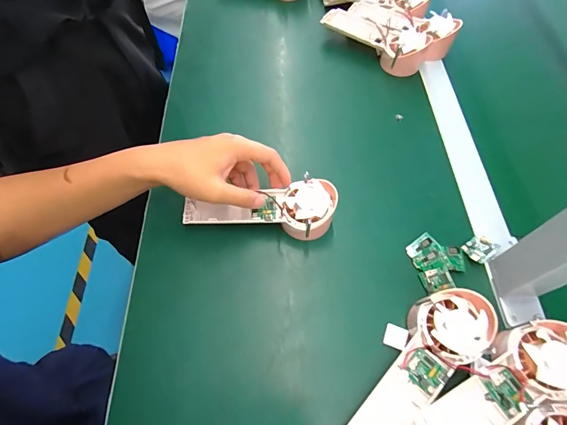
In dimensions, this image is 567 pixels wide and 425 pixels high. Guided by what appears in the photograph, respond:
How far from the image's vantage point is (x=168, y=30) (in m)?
1.16

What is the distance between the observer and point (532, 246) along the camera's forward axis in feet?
1.10

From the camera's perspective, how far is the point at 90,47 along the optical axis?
400 mm

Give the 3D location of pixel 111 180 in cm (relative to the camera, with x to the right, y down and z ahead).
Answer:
(-17.0, -3.2, 33.1)

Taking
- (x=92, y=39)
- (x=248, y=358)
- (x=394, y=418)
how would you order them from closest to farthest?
(x=394, y=418)
(x=92, y=39)
(x=248, y=358)

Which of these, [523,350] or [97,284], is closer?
[523,350]

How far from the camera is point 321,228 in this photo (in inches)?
16.23

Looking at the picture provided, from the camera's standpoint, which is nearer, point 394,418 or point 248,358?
point 394,418

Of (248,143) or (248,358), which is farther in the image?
(248,358)

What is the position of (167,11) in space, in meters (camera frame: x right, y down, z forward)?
(-0.378, -0.651, 1.092)

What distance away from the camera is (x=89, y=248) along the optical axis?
1218mm

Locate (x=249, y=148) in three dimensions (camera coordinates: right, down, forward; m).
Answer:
(-0.036, -0.067, 0.359)

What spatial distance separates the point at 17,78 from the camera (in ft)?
1.07

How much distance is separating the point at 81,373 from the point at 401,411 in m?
0.38

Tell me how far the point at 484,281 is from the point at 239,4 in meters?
0.64

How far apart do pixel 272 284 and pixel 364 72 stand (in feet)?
1.26

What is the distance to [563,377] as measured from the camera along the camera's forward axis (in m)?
0.30

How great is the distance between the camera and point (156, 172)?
0.34m

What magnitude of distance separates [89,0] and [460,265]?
507 millimetres

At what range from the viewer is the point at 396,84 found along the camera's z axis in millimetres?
561

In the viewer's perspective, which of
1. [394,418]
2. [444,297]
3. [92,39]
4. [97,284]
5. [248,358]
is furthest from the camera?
[97,284]

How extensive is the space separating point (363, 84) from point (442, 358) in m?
0.42

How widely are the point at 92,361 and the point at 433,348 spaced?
419 mm
